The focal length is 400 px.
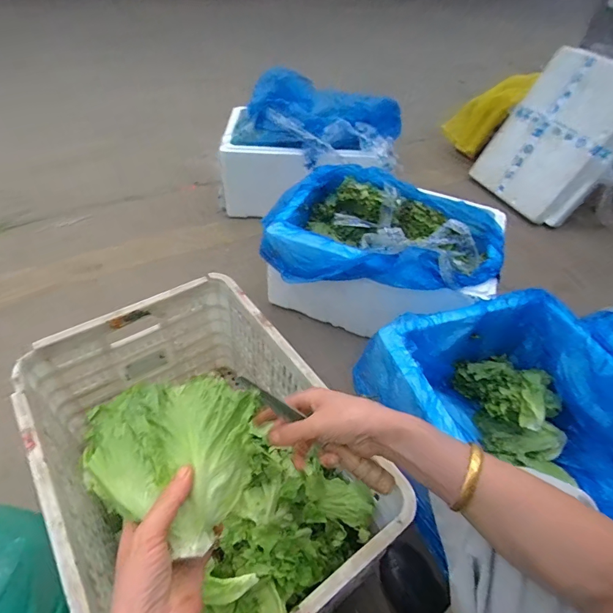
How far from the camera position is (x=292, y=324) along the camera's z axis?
4.028 ft

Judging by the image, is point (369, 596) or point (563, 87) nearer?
point (369, 596)

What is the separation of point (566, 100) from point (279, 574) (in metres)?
2.02

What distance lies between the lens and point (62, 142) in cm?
207.7

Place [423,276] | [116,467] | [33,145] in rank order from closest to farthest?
[116,467]
[423,276]
[33,145]

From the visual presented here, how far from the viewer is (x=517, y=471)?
36.3cm

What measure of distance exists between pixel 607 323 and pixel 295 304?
2.607ft

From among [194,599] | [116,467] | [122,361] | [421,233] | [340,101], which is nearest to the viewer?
[194,599]

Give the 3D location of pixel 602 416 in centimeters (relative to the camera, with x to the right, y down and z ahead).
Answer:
(59.8, 22.2, 80.2)

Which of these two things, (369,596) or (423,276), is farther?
(423,276)

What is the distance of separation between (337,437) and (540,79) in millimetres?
2106

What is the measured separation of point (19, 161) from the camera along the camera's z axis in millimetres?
1977

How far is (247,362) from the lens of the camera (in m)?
0.94

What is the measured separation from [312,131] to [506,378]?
104.4 cm

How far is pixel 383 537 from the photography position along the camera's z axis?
21.09 inches

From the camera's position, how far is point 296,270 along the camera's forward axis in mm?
1095

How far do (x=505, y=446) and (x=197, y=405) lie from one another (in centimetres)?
80.2

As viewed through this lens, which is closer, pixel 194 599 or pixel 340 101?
pixel 194 599

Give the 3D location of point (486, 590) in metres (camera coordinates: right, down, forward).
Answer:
(0.198, 0.313, 0.437)

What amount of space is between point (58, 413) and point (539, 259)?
4.945 feet

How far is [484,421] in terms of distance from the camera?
3.147 ft

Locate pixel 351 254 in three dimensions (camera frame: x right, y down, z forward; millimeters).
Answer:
(119, -137, 1052)

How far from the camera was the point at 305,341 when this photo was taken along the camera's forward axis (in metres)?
1.20
